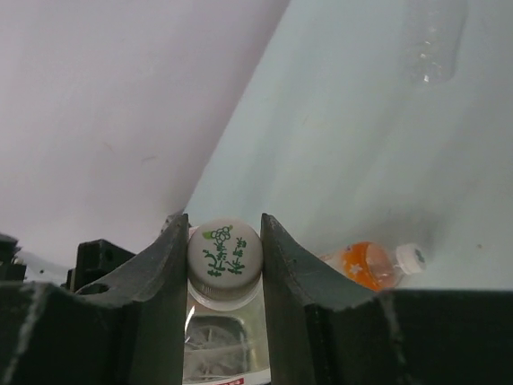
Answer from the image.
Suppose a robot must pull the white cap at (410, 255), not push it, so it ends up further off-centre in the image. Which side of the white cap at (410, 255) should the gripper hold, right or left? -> right
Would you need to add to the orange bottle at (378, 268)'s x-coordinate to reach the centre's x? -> no
